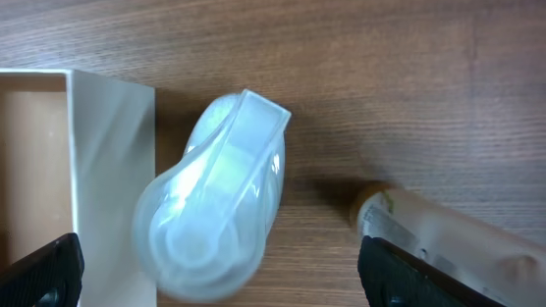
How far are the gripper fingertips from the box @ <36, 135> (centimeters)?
About 24 cm
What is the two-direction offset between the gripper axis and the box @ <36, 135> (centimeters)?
16 cm to the left and 4 cm down
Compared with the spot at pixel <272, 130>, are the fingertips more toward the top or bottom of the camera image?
Bottom
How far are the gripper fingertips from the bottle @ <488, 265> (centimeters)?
About 9 cm
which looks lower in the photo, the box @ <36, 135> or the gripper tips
The gripper tips
